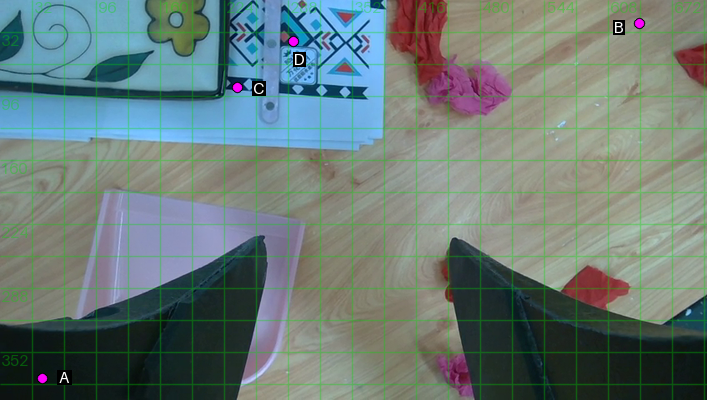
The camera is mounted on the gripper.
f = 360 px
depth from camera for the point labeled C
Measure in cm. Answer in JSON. {"value_cm": 27.0}
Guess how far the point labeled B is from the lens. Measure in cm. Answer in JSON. {"value_cm": 31.3}
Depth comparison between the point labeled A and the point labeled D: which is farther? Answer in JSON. {"value": "point labeled D"}
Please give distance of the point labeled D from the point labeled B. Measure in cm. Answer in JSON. {"value_cm": 29.9}
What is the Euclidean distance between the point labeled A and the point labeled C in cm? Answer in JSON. {"value_cm": 25.3}
